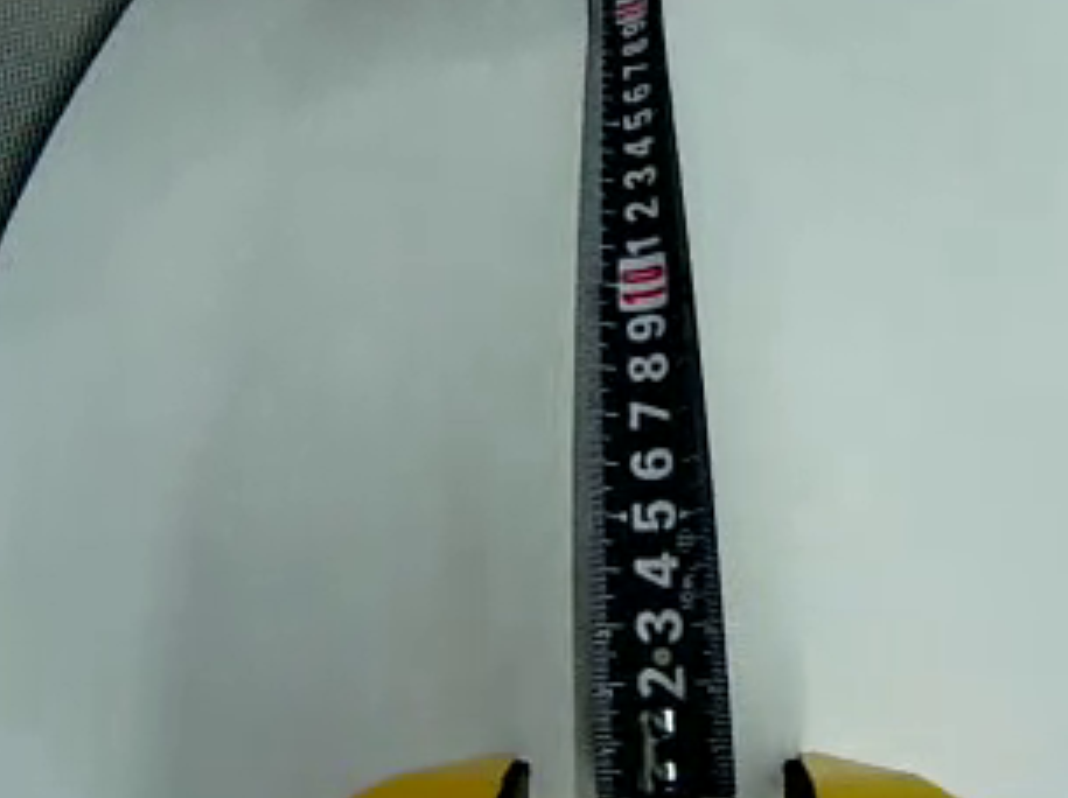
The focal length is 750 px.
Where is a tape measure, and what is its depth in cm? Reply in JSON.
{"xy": [649, 579], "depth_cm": 12.2}
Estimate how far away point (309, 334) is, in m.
0.161
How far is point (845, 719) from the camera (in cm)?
12.7
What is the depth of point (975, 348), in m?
0.155
